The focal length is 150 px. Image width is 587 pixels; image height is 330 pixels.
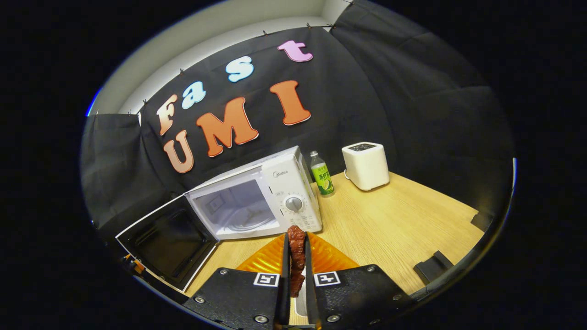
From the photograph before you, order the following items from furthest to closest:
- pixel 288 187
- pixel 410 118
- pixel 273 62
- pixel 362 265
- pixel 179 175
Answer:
pixel 179 175 → pixel 273 62 → pixel 410 118 → pixel 288 187 → pixel 362 265

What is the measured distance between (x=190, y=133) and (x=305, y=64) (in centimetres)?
85.7

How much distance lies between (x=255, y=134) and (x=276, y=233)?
0.57m

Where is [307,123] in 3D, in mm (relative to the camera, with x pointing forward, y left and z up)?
(728, -63, 271)

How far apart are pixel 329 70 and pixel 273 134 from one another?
0.54m

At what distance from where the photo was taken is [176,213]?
1.080 feet

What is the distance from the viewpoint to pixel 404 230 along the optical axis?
235mm

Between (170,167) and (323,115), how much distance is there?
114.8cm

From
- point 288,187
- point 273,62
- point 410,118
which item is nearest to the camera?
point 288,187

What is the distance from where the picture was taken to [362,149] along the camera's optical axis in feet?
1.57

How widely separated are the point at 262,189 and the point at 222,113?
2.105 ft

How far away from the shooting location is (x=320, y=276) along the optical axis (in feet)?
0.19

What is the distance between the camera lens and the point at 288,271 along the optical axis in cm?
6.9

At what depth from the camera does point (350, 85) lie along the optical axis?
0.65m

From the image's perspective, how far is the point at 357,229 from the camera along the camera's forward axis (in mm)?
324

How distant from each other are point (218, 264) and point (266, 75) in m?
1.01

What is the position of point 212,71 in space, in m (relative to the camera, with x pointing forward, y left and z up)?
(0.633, 0.557, 0.739)

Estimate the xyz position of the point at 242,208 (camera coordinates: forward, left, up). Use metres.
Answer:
(0.620, 0.246, -0.211)

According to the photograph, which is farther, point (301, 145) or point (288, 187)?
point (301, 145)

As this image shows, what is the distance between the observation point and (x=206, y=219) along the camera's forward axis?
16.92 inches

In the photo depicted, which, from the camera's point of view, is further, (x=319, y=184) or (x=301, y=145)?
(x=301, y=145)

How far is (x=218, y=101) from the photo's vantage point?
2.271 feet

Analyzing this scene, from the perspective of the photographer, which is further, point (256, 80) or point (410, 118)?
point (256, 80)
